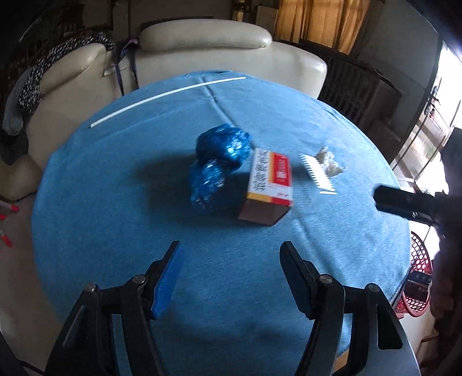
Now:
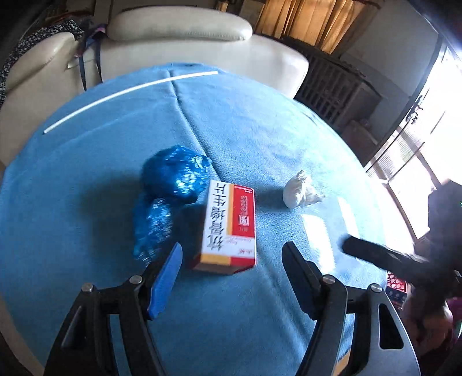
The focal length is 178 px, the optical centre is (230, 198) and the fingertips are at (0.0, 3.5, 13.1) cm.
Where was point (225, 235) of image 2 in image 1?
[267, 182]
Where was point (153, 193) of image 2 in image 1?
[206, 157]
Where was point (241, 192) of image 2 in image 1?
[278, 157]
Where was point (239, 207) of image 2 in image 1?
[277, 166]
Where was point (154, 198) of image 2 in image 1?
[208, 160]
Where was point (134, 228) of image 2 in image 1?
[191, 183]
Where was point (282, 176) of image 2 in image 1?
[309, 155]
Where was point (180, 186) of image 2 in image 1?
[229, 150]
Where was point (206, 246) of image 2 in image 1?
[252, 188]
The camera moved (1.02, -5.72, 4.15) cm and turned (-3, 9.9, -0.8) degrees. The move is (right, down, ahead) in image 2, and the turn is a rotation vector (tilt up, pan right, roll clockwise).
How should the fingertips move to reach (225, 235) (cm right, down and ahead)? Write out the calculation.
In image 1: (267, 182)
Lens distortion: small
Corrected for the turn = (267, 182) rotated by (3, -9.9, 0.8) degrees = (236, 173)
Parallax in y = 173 - 235 = -62 px
Pixels from centre = 173 - 198 = -25 px
Depth = (focal length · move down - pixels from centre · move ahead) / parallax = (178 · (-5.72) - (-25) · 4.15) / (-62) = (-1018.16 - (-103.75)) / (-62) = -914.41 / (-62) = 14.7 cm
Right of the camera = (x - centre x) · depth / focal length = (225 - 230) · 14.7 / 178 = -0.4 cm
Down from the camera = (y - centre y) · depth / focal length = (235 - 198) · 14.7 / 178 = 3.1 cm
From the fingertips = (right, down, depth) - fingertips = (-0.4, 3.1, 14.7) - (0.0, 3.5, 13.1) = (-0.4, -0.4, 1.6) cm
Would the fingertips close on that exact spot? no
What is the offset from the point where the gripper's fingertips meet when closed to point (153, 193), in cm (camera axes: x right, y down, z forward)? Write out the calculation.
In image 1: (206, 157)
Lens distortion: small
Corrected for the turn = (206, 157) rotated by (3, -9.9, 0.8) degrees = (174, 145)
Parallax in y = 145 - 193 = -48 px
Pixels from centre = 145 - 198 = -53 px
Depth = (focal length · move down - pixels from centre · move ahead) / parallax = (178 · (-5.72) - (-53) · 4.15) / (-48) = (-1018.16 - (-219.95)) / (-48) = -798.21 / (-48) = 16.6 cm
Right of the camera ≈ -7.8 cm
Down from the camera ≈ -0.5 cm
From the fingertips = (right, down, depth) - fingertips = (-7.8, -0.5, 16.6) - (0.0, 3.5, 13.1) = (-7.8, -4.0, 3.5) cm
Would the fingertips close on that exact spot? no
